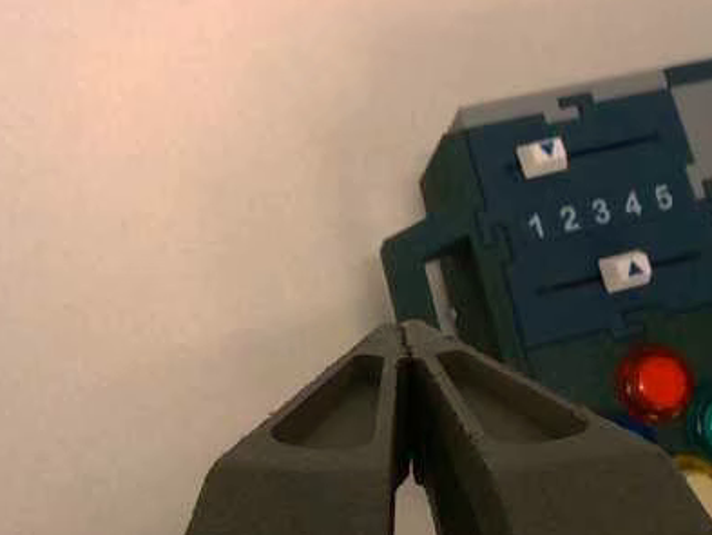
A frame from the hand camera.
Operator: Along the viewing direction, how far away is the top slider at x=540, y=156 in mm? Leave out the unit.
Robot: 327
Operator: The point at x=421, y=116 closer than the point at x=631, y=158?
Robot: No
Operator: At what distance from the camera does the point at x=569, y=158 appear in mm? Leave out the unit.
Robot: 342
